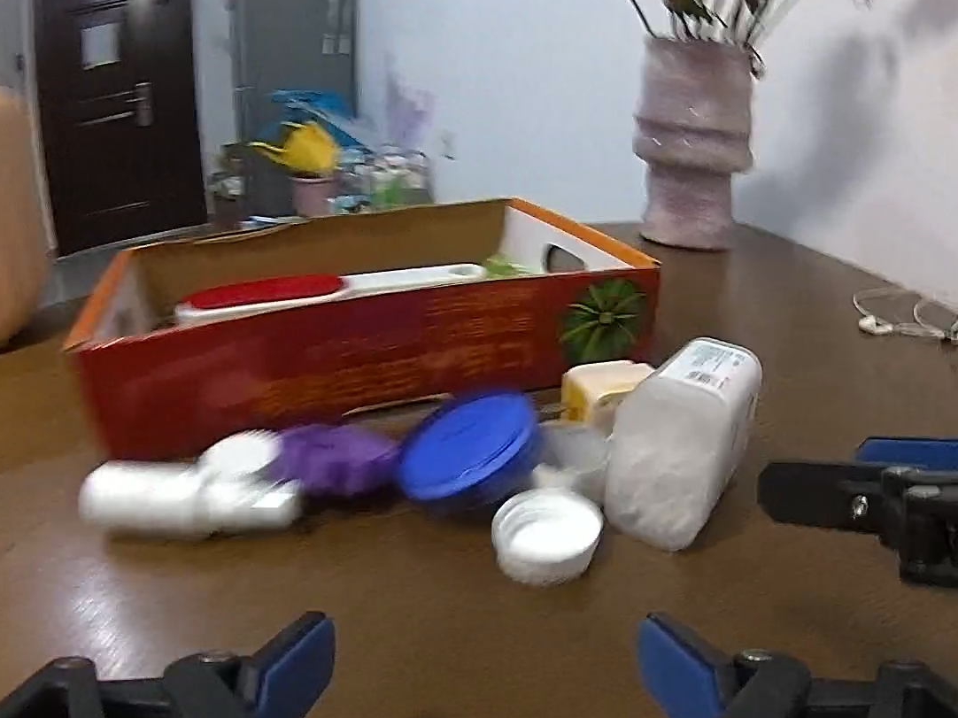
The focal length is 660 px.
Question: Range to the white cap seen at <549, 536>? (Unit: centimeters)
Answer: It's about 25.2 centimeters away.

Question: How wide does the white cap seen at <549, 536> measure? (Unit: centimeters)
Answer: Probably around 4.2 centimeters.

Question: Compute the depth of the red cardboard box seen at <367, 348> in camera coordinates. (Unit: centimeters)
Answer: The depth is 32.9 centimeters.

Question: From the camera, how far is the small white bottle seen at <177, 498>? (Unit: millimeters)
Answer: It's about 254 millimeters away.

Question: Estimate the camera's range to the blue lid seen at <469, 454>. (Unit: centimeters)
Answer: Its depth is about 27.7 centimeters.

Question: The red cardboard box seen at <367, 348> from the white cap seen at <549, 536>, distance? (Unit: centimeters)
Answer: About 14.3 centimeters apart.

